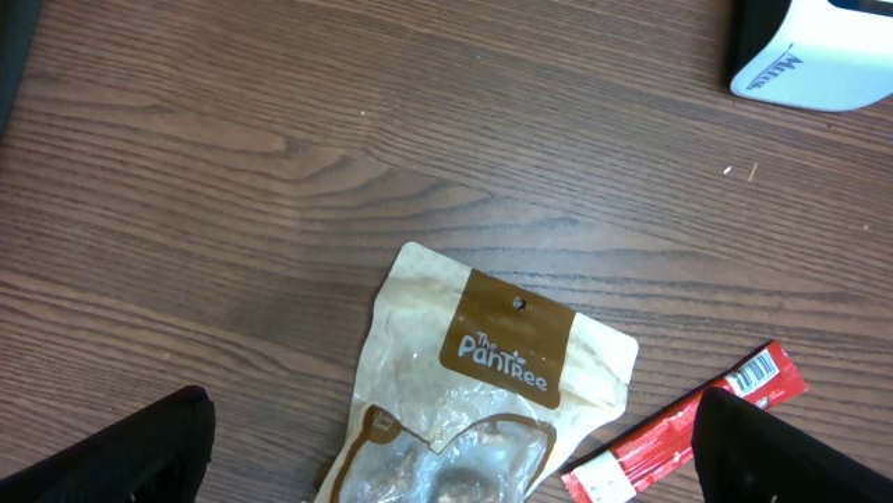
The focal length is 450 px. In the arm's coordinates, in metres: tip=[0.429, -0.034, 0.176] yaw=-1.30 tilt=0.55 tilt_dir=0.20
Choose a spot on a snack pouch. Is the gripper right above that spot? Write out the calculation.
Snack pouch: pixel (480, 377)
Spot straight below the gripper: (434, 341)
Error right in the picture ≈ 0.025 m
Error up in the picture ≈ -0.019 m
Picture right, in the arm's axes = (cos(yaw), sin(yaw)) = (cos(-1.30), sin(-1.30)) = (0.267, -0.964)
Picture up, in the arm's axes = (-sin(yaw), cos(yaw)) = (0.964, 0.267)
Move = error right × picture right + error up × picture up = 0.025 × (0.267, -0.964) + (-0.019) × (0.964, 0.267) = (-0.012, -0.029) m
Target = tip + move = (0.429, -0.034) + (-0.012, -0.029) = (0.417, -0.063) m
Length of the move = √((-0.012)² + (-0.029)²) = 0.031 m
Lined up (within 0.02 m)? 0.031 ≥ 0.02, so no
